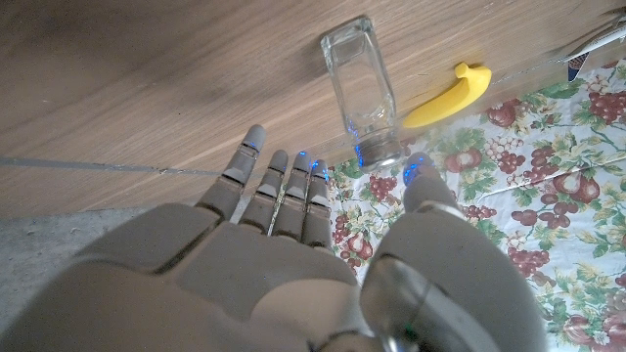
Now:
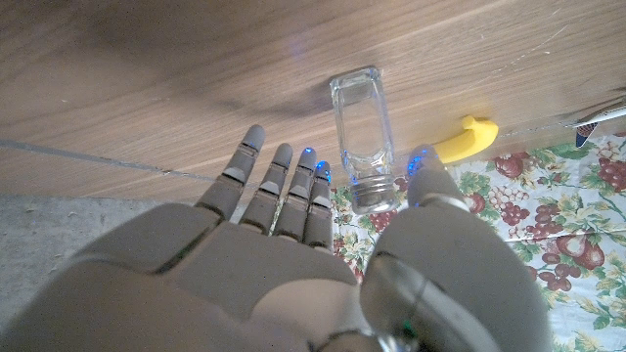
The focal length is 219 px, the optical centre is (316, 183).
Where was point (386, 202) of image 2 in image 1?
[393, 155]
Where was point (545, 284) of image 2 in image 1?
[545, 224]
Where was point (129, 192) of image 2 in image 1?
[128, 199]
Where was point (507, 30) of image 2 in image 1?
out of view
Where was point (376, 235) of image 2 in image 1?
[379, 205]
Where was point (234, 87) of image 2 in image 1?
[221, 61]
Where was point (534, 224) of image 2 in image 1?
[531, 168]
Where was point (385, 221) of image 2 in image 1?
[387, 191]
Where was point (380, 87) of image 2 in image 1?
[374, 39]
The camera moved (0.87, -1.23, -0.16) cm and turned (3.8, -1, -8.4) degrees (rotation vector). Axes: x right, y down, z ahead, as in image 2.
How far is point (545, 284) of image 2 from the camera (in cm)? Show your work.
Match in image 1: (545, 224)
Lens distortion: small, but non-square pixels can throw off triangulation
Estimated depth ~ 56.5 cm
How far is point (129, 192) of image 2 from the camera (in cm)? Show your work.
Match in image 1: (128, 199)
Lens distortion: small
Without the rotation = (128, 199) rotated by (-3.8, 1, 8.4) degrees = (133, 186)
Disparity in y = 186 - 192 = -6 px, too small to triangulate
Estimated depth ~ 41.3 cm
